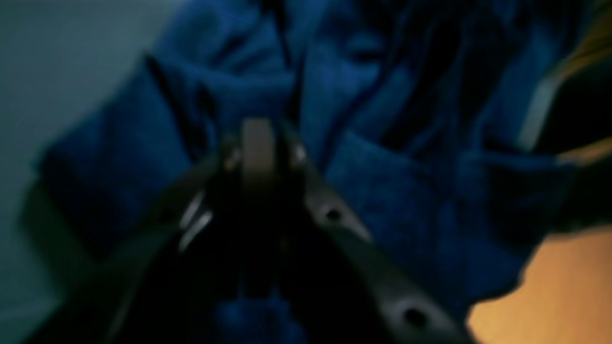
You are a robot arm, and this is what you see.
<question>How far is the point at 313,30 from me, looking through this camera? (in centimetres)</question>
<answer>19.5</answer>
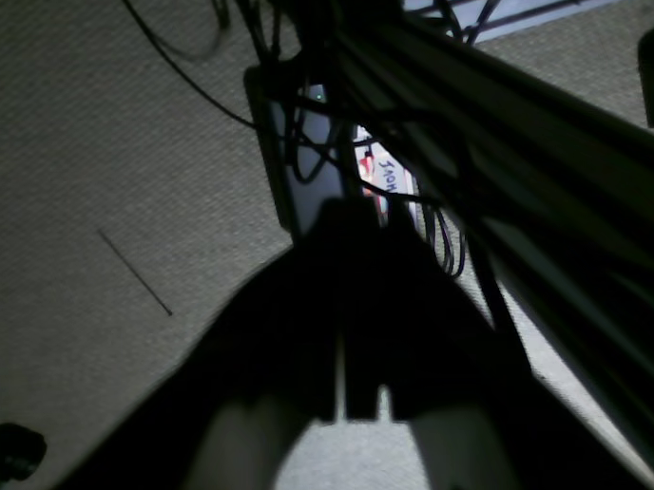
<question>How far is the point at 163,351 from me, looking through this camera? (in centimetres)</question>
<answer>79.9</answer>
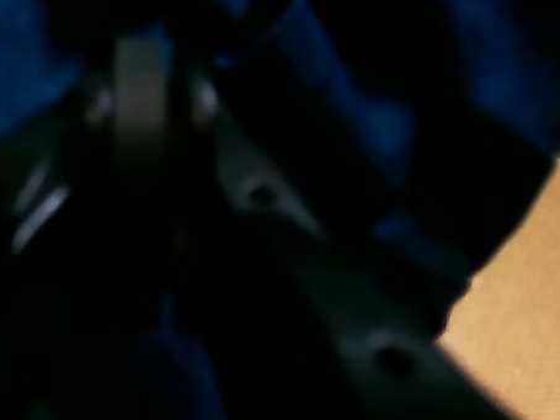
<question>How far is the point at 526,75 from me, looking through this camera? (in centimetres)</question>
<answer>19.1</answer>
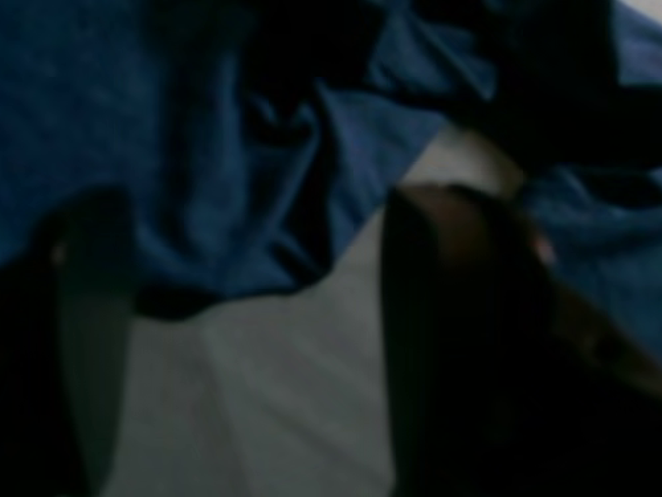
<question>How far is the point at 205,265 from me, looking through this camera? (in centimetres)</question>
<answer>17.3</answer>
